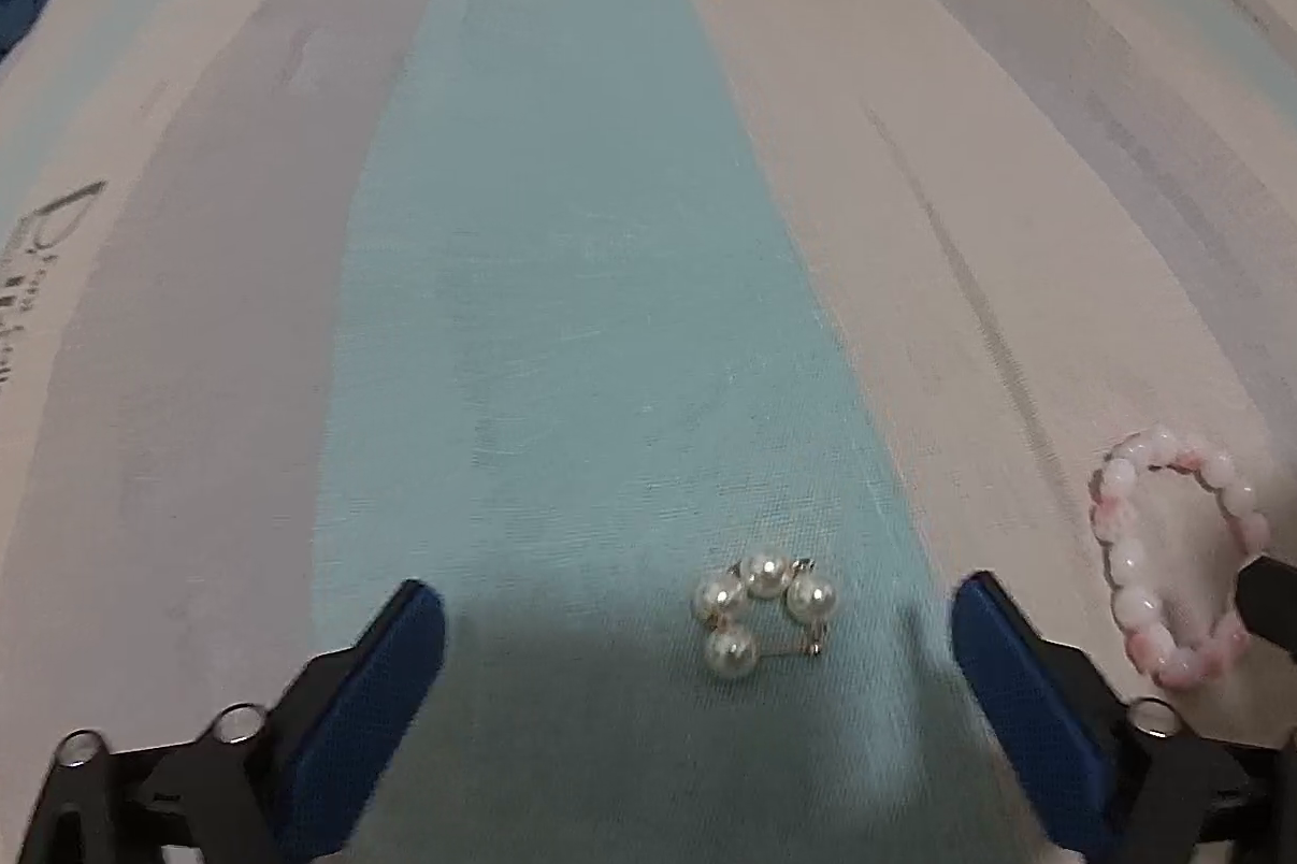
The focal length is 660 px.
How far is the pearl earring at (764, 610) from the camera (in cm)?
14.3
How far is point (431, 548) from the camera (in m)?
0.145
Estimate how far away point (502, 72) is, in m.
0.248
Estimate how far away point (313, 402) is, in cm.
16.4
